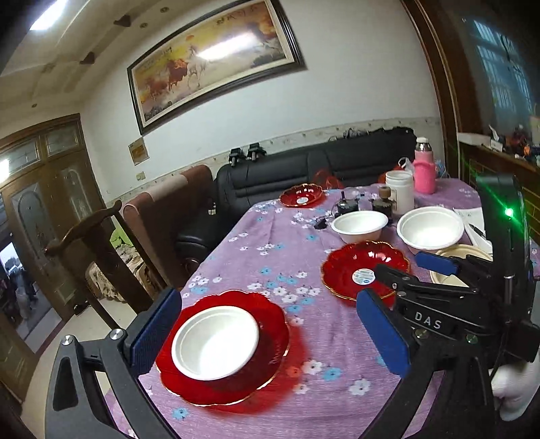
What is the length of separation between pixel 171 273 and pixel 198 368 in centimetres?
131.3

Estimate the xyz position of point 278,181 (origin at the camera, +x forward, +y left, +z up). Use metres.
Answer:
(1.620, -0.070, 0.363)

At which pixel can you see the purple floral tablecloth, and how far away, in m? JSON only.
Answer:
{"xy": [257, 243], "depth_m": 0.564}

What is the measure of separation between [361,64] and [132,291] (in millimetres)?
2202

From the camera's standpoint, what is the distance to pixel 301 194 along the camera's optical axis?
2.634 ft

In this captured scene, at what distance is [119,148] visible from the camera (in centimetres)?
210.4

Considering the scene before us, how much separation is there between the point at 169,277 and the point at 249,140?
1.359 metres

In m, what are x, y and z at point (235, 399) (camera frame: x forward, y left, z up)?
(0.170, 0.038, -0.192)

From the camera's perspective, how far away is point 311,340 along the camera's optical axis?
0.266 m

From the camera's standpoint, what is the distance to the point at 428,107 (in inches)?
48.52

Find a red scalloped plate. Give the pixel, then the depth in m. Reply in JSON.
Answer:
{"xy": [270, 365], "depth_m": 0.235}

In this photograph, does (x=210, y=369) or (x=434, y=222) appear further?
(x=434, y=222)

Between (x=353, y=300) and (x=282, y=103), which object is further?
(x=282, y=103)

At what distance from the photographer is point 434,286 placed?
11.2 centimetres

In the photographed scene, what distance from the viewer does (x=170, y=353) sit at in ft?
0.823

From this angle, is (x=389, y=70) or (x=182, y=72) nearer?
(x=389, y=70)

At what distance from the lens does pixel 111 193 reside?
250.4 centimetres

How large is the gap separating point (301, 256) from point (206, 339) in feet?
0.892

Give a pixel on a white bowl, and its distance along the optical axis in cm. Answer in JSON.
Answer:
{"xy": [215, 341], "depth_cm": 29.0}

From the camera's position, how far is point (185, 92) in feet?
5.404
